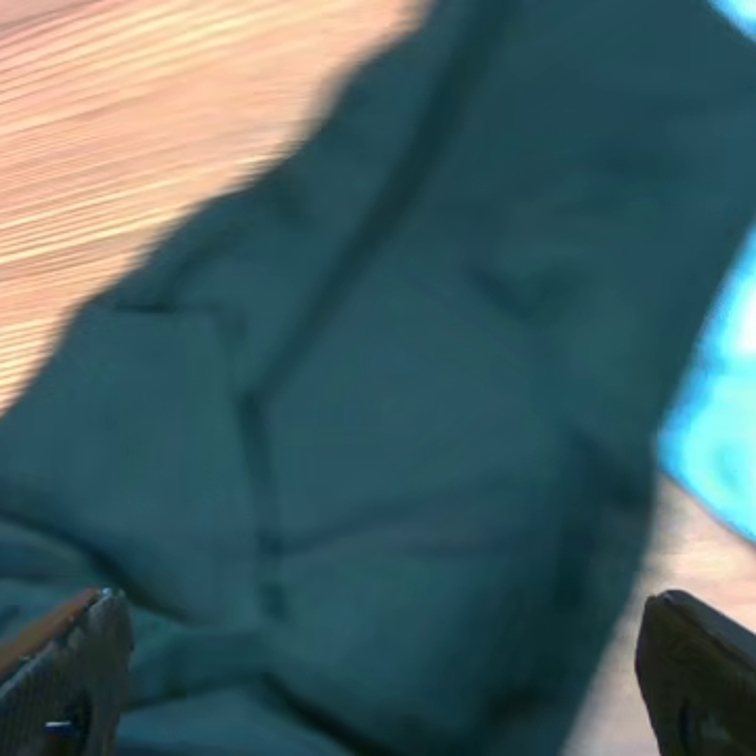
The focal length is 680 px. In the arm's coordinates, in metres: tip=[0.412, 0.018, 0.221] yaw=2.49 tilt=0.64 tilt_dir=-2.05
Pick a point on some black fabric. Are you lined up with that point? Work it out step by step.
Black fabric: at (320, 444)
Spot straight below the gripper: (445, 547)
Offset right in the picture ≈ -0.061 m
Offset up in the picture ≈ 0.048 m
Picture right, in the arm's axes = (cos(yaw), sin(yaw)) = (cos(2.49), sin(2.49)) = (-0.795, 0.606)
Picture up, in the arm's axes = (-sin(yaw), cos(yaw)) = (-0.606, -0.795)
Move = offset right * picture right + offset up * picture up = -0.061 * (-0.795, 0.606) + 0.048 * (-0.606, -0.795) = (0.019, -0.075) m
Target = tip + move = (0.412, 0.018) + (0.019, -0.075) = (0.431, -0.057) m
Distance to move = sqrt(0.019^2 + (-0.075)^2) = 0.077 m
Lined up (within 0.02 m)? 0.077 >= 0.02, so no
